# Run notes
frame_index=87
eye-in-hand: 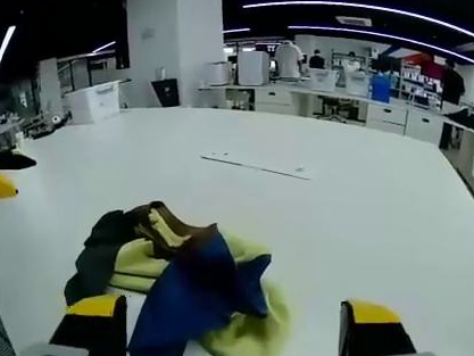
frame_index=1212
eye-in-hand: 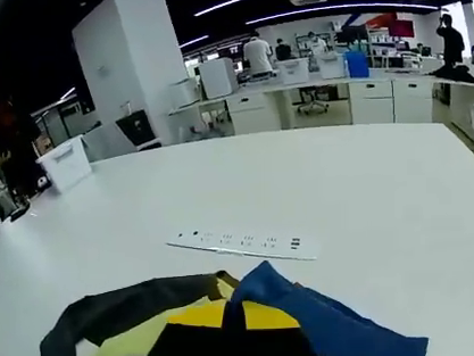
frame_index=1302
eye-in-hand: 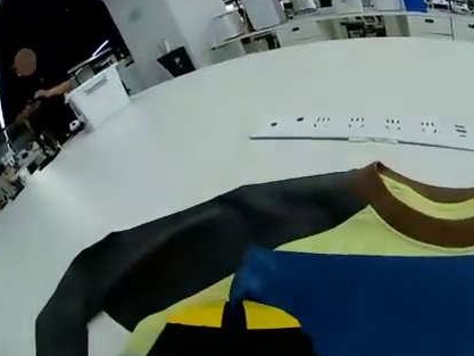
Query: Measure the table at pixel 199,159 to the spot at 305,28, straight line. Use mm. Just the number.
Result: 1955
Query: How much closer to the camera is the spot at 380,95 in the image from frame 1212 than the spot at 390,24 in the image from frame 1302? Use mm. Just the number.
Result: 1046
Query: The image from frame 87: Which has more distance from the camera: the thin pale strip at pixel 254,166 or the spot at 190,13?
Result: spot at 190,13
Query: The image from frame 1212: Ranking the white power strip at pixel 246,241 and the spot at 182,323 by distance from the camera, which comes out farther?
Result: white power strip at pixel 246,241
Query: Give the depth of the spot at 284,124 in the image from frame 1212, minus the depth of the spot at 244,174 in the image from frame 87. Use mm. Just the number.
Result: 2115
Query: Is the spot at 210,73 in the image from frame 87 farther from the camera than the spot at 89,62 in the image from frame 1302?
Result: no
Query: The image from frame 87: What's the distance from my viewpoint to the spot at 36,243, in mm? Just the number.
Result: 300
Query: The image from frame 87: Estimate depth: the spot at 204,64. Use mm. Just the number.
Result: 2880
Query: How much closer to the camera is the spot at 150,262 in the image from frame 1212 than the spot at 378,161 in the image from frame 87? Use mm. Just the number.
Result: 168
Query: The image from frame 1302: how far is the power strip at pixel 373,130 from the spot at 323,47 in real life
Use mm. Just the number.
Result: 511
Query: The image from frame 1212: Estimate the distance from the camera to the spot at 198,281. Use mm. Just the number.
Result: 338
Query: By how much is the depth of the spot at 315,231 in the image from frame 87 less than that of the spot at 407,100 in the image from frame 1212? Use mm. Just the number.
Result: 1242
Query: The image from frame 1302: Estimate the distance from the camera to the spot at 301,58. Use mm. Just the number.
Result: 548
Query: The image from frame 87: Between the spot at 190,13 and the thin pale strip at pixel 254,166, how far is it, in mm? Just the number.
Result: 2835
